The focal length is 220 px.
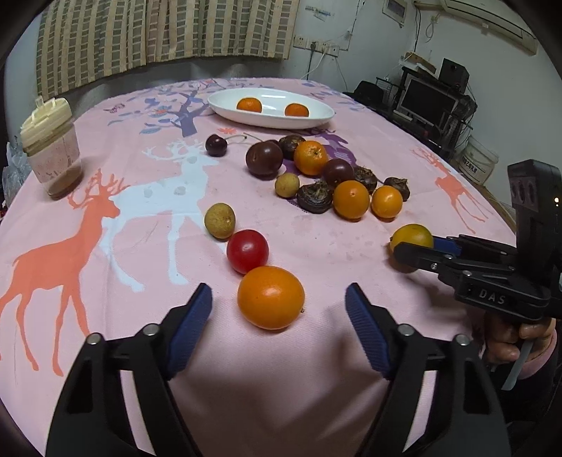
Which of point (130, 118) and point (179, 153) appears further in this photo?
point (130, 118)

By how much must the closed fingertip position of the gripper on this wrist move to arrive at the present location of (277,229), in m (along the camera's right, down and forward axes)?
(0.000, -0.036, 0.050)

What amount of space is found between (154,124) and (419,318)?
45.7 cm

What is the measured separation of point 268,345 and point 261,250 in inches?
2.37

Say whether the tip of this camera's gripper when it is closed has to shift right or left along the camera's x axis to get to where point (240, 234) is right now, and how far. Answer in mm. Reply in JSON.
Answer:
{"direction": "left", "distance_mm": 24}

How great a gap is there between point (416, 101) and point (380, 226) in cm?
160.3

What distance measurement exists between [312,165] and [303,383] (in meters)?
0.208

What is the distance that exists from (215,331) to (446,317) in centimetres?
18.4

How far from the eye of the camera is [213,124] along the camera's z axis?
0.317 meters

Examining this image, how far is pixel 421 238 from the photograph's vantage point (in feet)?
0.493

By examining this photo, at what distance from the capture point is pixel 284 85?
629 mm

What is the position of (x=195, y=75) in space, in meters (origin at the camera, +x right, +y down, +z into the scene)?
(-0.436, -0.826, 0.863)

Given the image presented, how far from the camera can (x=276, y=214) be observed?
19.2cm

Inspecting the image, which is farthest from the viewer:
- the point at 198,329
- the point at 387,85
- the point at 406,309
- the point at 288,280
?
the point at 387,85

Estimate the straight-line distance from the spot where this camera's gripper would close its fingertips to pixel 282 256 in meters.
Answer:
0.036

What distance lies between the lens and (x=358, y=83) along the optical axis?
1.212 meters

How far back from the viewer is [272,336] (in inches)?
4.72

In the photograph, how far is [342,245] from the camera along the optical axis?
178 millimetres

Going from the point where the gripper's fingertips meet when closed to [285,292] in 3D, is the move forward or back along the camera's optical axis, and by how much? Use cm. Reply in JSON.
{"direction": "back", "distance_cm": 2.2}

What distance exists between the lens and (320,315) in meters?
0.132

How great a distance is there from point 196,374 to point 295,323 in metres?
0.069

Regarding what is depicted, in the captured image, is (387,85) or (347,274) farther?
(387,85)

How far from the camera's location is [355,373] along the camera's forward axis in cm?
10.5

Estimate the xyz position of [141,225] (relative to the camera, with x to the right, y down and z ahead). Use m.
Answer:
(-0.119, -0.005, 0.161)

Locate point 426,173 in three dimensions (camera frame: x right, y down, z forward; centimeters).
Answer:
(27.5, -10.6, 32.0)

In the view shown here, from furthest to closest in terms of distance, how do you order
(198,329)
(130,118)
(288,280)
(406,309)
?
1. (130,118)
2. (406,309)
3. (288,280)
4. (198,329)

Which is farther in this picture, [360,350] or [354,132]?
[354,132]
